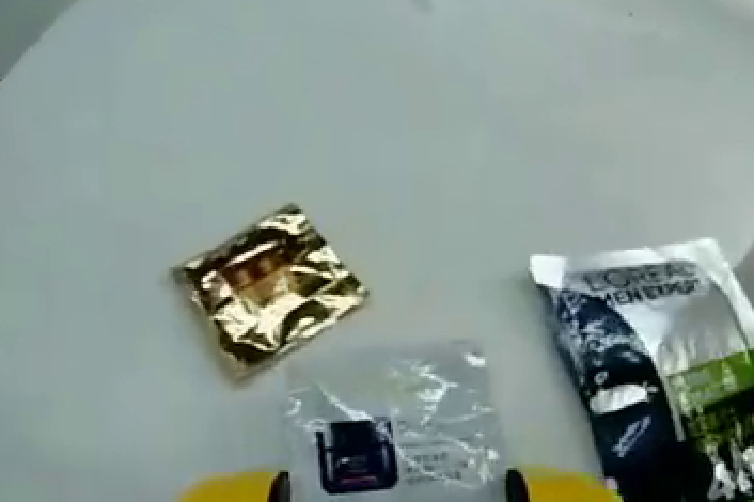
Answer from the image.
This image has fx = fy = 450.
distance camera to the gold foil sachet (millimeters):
175
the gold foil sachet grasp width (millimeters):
59
